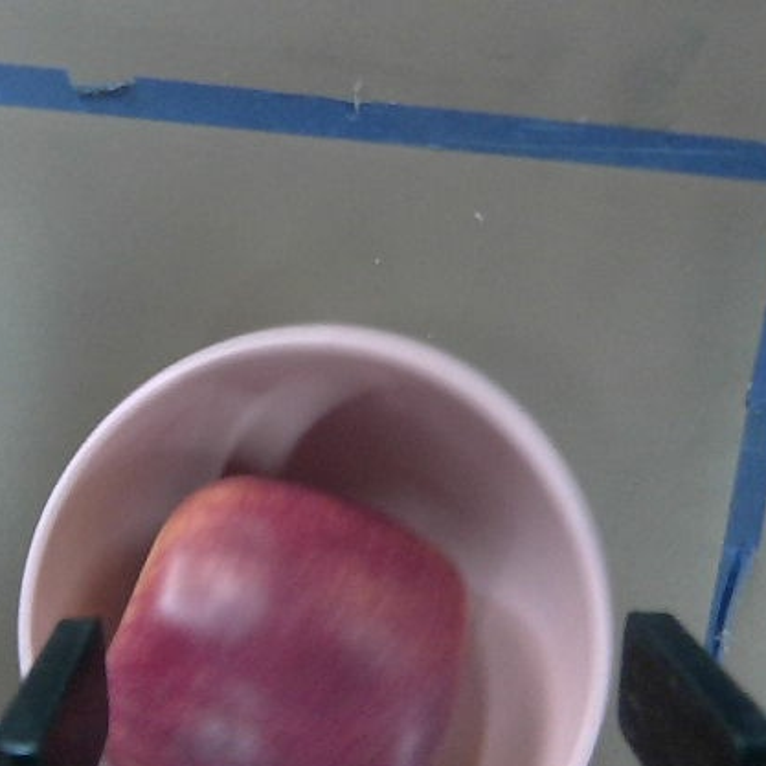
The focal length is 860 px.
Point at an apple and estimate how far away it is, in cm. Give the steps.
Location: (285, 653)
Endpoints: (128, 607), (442, 737)
Apparent span = √((442 - 128)² + (737 - 607)²) = 340 px
Real span ≈ 7.0 cm
Distance from the camera = focal length · real span / apparent span = 860 · 7.0 / 340 = 17.7 cm
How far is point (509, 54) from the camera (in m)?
0.212
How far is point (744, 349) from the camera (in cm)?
22.5
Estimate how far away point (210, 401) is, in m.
0.207
